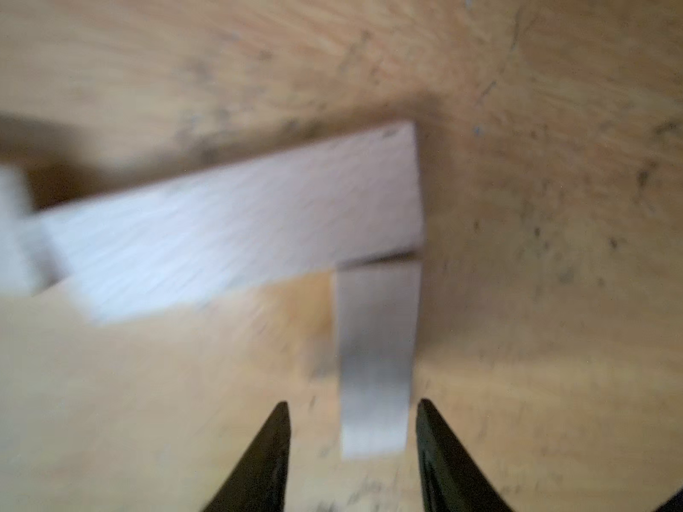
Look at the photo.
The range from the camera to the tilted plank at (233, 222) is 70 millimetres.
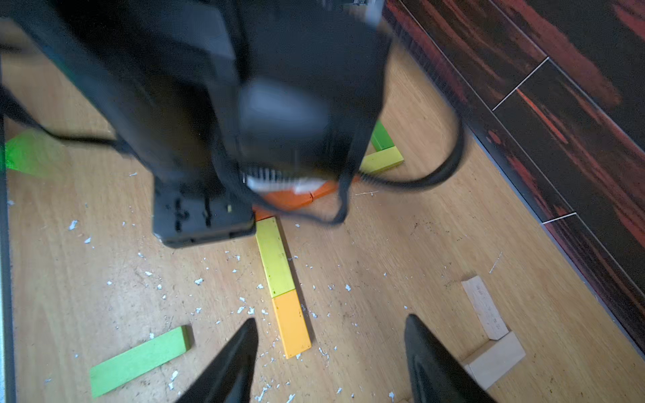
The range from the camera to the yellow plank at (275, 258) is 280 millimetres.
